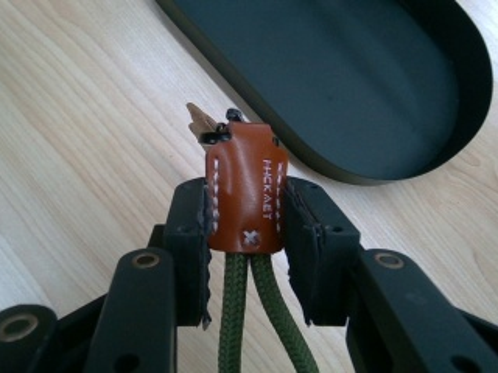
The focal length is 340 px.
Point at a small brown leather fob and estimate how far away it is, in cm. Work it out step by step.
Position in the image: (246, 190)
Edge pixels: (246, 123), (246, 252)
Size in pixels = 252 - 123 = 129 px
True size ~ 3.7 cm
Depth = focal length * true size / size in pixels = 340 * 3.7 / 129 = 9.8 cm
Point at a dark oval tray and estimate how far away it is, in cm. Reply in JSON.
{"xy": [386, 167], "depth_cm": 24.6}
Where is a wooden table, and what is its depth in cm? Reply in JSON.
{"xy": [5, 156], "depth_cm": 24.2}
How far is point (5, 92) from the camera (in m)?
0.249
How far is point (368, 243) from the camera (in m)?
0.239
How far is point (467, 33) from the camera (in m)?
0.237
